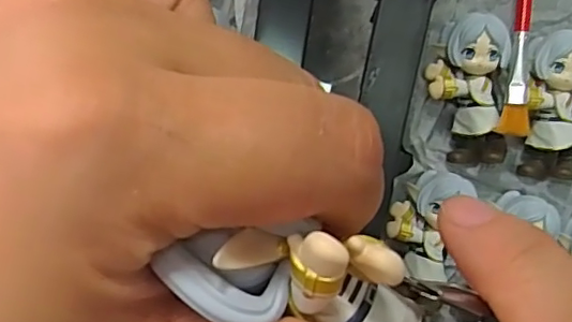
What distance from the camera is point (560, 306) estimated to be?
0.290ft

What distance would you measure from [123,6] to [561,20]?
0.807 ft

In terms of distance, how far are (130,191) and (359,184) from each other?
3.2 cm

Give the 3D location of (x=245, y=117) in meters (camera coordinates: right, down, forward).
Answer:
(-0.005, -0.005, 0.080)

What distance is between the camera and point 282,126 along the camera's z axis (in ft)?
0.26

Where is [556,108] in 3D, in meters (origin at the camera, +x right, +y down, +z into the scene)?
(0.118, -0.022, 0.257)

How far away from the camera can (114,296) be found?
0.273 ft

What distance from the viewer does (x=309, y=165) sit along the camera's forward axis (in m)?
0.08

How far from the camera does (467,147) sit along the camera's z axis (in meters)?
0.27

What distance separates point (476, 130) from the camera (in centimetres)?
26.0

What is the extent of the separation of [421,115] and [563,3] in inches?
3.33

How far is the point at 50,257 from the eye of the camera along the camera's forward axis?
7.7cm

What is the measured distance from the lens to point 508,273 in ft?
0.31

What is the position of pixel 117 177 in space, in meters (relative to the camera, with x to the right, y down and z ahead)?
(-0.020, 0.002, 0.074)

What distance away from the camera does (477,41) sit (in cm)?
25.5

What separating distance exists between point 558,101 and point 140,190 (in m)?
0.23

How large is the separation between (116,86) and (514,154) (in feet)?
0.80
